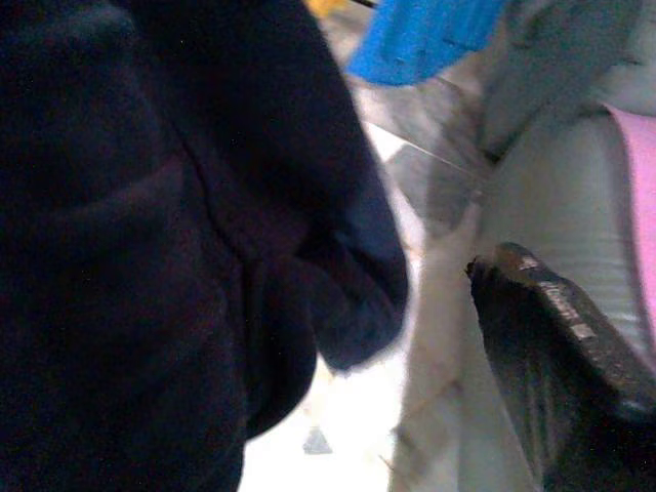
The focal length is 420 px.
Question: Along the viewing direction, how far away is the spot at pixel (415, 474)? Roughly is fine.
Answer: 72cm

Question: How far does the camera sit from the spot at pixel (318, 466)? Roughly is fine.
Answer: 69cm

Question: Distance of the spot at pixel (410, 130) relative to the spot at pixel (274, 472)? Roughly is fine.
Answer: 80cm

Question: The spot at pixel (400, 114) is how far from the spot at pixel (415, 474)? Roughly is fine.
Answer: 80cm

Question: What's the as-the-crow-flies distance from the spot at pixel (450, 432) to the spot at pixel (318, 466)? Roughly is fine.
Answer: 26cm

